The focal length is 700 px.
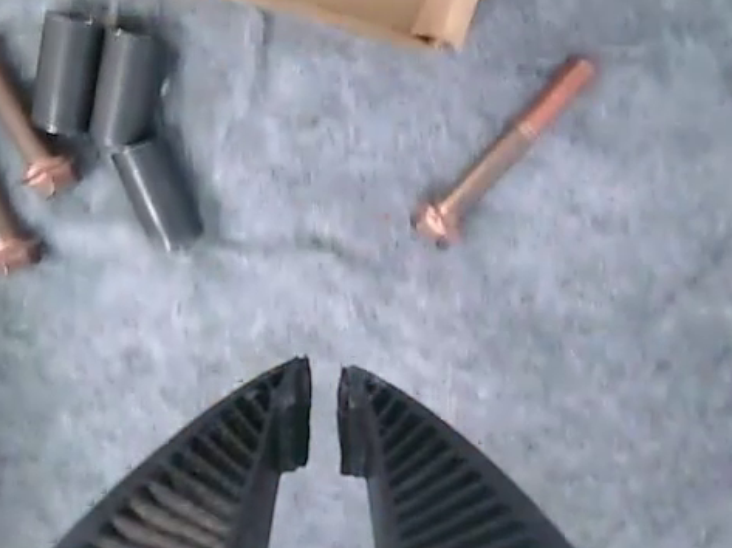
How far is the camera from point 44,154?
225 mm

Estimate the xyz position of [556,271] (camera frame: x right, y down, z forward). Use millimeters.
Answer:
(65, -1, 235)

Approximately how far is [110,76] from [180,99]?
0.02 metres

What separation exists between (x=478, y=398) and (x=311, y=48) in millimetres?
132

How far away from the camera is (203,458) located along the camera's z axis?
0.10m

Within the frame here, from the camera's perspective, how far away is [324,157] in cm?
23.1

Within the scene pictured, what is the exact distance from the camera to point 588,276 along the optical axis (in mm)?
234

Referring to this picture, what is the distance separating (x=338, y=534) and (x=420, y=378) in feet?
0.24

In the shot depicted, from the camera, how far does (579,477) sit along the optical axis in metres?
0.25

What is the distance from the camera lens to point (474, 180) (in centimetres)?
22.4

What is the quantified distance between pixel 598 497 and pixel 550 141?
0.13 meters

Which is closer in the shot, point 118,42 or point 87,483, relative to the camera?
point 118,42

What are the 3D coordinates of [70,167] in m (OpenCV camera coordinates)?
(-0.095, -0.034, 0.227)

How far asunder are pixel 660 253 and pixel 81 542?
200 mm

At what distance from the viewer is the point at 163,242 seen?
226 mm

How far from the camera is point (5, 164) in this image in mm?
236

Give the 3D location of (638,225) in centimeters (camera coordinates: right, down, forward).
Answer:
(9.0, -1.6, 22.9)

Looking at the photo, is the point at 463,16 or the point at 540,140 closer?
the point at 463,16

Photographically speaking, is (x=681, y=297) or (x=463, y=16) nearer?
(x=463, y=16)

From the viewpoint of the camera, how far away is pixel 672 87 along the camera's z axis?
21.7 cm

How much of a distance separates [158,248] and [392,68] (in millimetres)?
99
